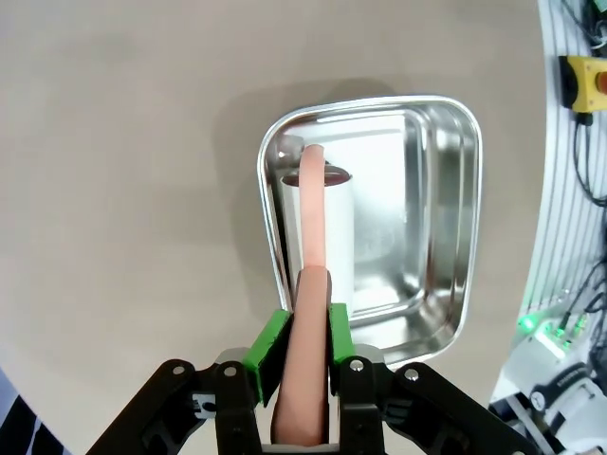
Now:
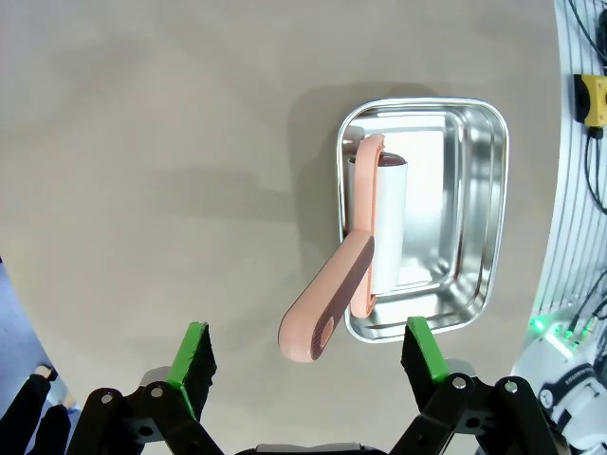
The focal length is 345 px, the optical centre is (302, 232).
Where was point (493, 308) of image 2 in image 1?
[473, 323]
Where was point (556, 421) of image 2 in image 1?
[549, 423]
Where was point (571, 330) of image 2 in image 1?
[562, 328]
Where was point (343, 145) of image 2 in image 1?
[277, 160]
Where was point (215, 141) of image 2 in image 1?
[136, 165]
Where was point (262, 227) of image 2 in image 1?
[198, 256]
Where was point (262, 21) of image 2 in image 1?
[177, 21]
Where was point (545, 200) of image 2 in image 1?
[530, 203]
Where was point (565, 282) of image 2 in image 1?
[555, 276]
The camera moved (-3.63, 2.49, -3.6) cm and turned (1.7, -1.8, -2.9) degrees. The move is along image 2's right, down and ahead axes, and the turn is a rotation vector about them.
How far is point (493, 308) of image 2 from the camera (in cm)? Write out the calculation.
In image 1: (473, 323)
Lens distortion: too large to triangulate
Depth by eye ~ 33.6 cm
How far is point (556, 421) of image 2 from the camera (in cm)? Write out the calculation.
In image 1: (549, 423)
Lens distortion: too large to triangulate
Depth by eye ~ 43.7 cm
